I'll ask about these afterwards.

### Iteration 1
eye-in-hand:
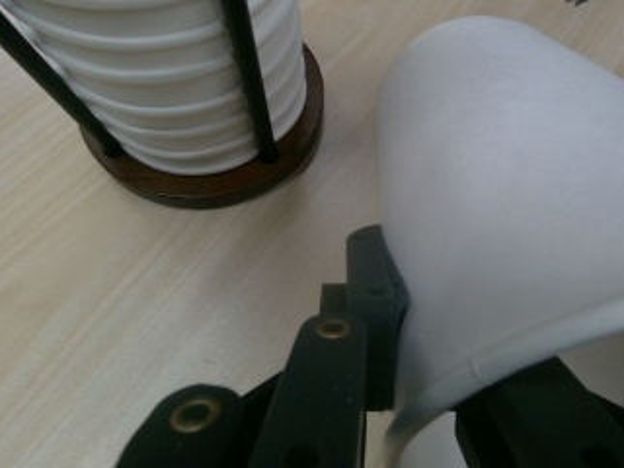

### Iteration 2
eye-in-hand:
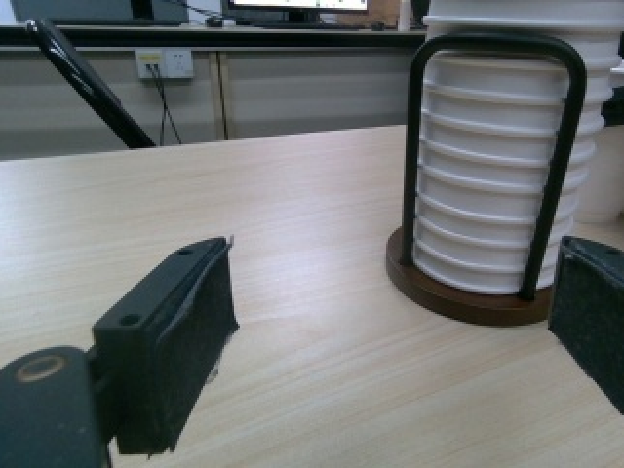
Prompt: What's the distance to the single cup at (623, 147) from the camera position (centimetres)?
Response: 26.5

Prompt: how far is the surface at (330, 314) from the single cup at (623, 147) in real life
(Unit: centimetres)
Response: 22.8

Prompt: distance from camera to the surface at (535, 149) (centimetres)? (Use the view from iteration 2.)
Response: 16.9

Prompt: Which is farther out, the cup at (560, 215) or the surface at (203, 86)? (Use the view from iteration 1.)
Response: surface at (203, 86)

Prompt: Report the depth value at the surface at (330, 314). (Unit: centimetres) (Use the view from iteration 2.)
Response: 21.3

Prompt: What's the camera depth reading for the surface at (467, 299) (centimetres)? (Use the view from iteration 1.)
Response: 6.9

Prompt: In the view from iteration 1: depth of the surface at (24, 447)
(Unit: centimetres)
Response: 15.5

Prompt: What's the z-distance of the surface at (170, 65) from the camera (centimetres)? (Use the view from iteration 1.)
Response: 12.4

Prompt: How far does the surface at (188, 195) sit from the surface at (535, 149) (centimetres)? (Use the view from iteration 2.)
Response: 27.1

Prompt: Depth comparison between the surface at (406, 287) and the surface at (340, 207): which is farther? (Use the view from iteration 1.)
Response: surface at (340, 207)

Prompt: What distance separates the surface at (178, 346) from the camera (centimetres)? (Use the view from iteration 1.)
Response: 16.6

